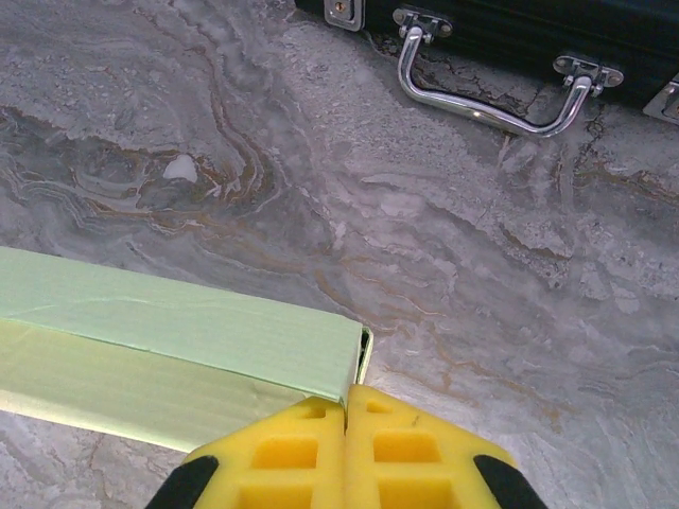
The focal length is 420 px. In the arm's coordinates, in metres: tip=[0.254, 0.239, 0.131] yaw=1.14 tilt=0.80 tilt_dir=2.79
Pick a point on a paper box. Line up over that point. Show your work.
Paper box: pixel (168, 363)
Where the gripper would land: (365, 410)
Error right in the picture ≈ -0.038 m
Error up in the picture ≈ 0.011 m
Picture right, in the arm's axes = (cos(yaw), sin(yaw)) = (cos(1.14), sin(1.14)) = (0.418, 0.909)
Picture up, in the arm's axes = (-sin(yaw), cos(yaw)) = (-0.909, 0.418)
Move = error right × picture right + error up × picture up = -0.038 × (0.418, 0.909) + 0.011 × (-0.909, 0.418) = (-0.026, -0.030) m
Target = tip + move = (0.254, 0.239) + (-0.026, -0.030) = (0.228, 0.209) m
Length of the move = √((-0.026)² + (-0.030)²) = 0.040 m
Lined up already (within 0.02 m)? 0.040 ≥ 0.02, so no
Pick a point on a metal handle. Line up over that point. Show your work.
Metal handle: pixel (453, 103)
Where the gripper would land: (365, 410)
Error right in the picture ≈ 0.058 m
Error up in the picture ≈ 0.168 m
Picture right, in the arm's axes = (cos(yaw), sin(yaw)) = (cos(1.14), sin(1.14)) = (0.418, 0.909)
Picture up, in the arm's axes = (-sin(yaw), cos(yaw)) = (-0.909, 0.418)
Move = error right × picture right + error up × picture up = 0.058 × (0.418, 0.909) + 0.168 × (-0.909, 0.418) = (-0.128, 0.123) m
Target = tip + move = (0.254, 0.239) + (-0.128, 0.123) = (0.126, 0.362) m
Length of the move = √((-0.128)² + 0.123²) = 0.178 m
Lined up already (within 0.02 m)? 0.178 ≥ 0.02, so no
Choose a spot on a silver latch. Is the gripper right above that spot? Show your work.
Silver latch: pixel (661, 106)
Where the gripper would land: (365, 410)
Error right in the picture ≈ 0.166 m
Error up in the picture ≈ 0.151 m
Picture right, in the arm's axes = (cos(yaw), sin(yaw)) = (cos(1.14), sin(1.14)) = (0.418, 0.909)
Picture up, in the arm's axes = (-sin(yaw), cos(yaw)) = (-0.909, 0.418)
Move = error right × picture right + error up × picture up = 0.166 × (0.418, 0.909) + 0.151 × (-0.909, 0.418) = (-0.068, 0.214) m
Target = tip + move = (0.254, 0.239) + (-0.068, 0.214) = (0.186, 0.453) m
Length of the move = √((-0.068)² + 0.214²) = 0.225 m
Lined up (within 0.02 m)? 0.225 ≥ 0.02, so no
